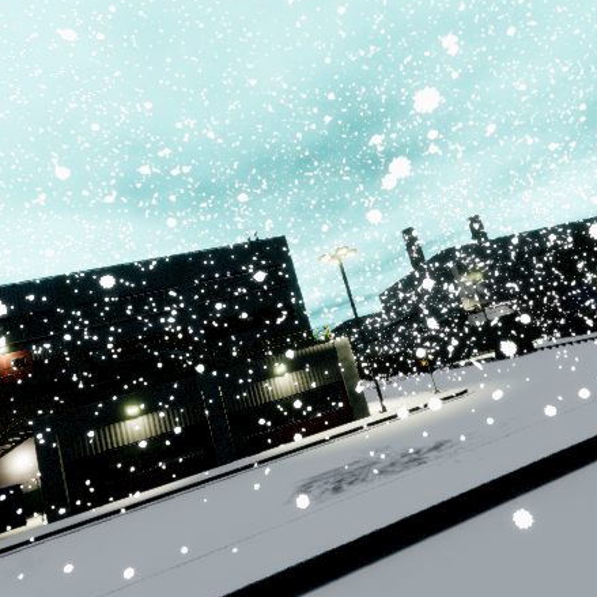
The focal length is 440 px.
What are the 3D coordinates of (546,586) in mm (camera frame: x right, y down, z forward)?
(3137, 3654, 5261)

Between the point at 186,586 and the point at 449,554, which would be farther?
the point at 186,586

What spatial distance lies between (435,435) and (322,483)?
465 centimetres

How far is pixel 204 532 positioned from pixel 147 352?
18554 mm

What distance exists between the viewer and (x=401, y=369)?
5791 centimetres

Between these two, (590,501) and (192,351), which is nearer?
(590,501)

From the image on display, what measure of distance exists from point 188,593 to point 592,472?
25.9 ft

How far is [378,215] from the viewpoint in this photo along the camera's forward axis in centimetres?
376

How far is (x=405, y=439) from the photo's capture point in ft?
53.7

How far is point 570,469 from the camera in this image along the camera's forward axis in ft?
28.7

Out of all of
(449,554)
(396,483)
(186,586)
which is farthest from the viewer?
(396,483)

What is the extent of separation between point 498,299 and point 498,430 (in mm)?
47311

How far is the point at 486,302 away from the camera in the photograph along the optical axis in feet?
186

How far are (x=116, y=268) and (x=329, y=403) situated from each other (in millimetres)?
18915

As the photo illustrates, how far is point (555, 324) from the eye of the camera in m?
58.1

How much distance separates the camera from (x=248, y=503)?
14.0 meters

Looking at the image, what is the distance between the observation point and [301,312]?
114ft

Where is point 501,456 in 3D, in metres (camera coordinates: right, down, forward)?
(4.65, 3.62, 9.60)

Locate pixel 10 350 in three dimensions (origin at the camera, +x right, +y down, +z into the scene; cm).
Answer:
(-1900, 347, 3086)

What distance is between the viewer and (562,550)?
19.5ft

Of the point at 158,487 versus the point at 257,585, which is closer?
the point at 257,585

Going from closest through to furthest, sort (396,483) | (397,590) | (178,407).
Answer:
(397,590)
(396,483)
(178,407)

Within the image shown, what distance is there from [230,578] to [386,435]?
39.5 feet
